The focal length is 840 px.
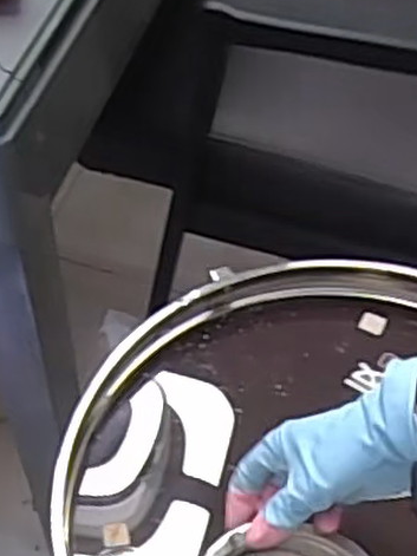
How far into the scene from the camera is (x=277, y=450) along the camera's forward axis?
1.825ft

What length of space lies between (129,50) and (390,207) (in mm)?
319

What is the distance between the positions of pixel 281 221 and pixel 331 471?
459 mm

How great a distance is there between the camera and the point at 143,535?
6.837ft

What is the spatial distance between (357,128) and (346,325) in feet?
0.658

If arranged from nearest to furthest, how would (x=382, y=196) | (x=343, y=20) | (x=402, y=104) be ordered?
(x=343, y=20) < (x=402, y=104) < (x=382, y=196)

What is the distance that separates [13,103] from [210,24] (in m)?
0.284

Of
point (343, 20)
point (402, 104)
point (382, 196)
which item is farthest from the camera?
point (382, 196)

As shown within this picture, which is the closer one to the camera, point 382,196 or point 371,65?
point 371,65

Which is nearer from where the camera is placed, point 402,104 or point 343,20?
point 343,20

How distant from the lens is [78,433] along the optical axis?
2.138 ft

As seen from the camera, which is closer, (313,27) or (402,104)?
(313,27)

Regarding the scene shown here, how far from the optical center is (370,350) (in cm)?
72.3

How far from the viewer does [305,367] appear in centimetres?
71.0

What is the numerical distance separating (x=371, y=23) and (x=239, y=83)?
0.144 m

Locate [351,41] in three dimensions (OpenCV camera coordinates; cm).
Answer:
(11.1, -18.4, 72.0)

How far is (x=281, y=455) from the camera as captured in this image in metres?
0.555

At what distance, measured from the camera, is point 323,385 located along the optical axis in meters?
0.707

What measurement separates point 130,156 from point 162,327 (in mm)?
312

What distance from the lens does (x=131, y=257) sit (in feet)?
4.496

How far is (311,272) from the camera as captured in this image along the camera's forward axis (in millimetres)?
730

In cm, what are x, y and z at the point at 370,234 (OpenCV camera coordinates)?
(17.0, -4.3, 93.5)

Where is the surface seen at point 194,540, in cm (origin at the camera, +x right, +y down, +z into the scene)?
(-3.4, 68.7, 215.6)
